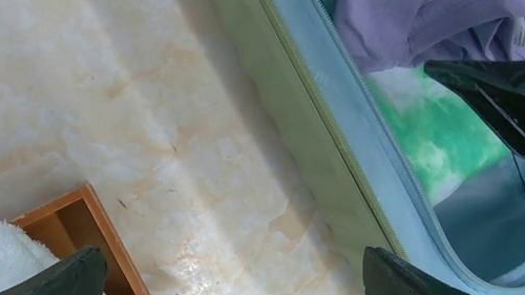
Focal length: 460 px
tool tip to the purple cloth at pixel (x=429, y=4) (centimeters): 23.7
